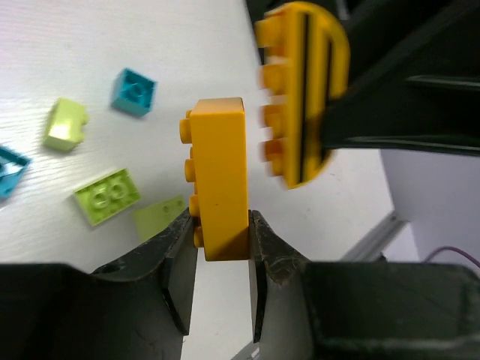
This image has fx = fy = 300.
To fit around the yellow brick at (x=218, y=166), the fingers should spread 2.4 cm.
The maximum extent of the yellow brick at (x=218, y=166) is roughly 6.7 cm.
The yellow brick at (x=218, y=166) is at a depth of 10.9 cm.
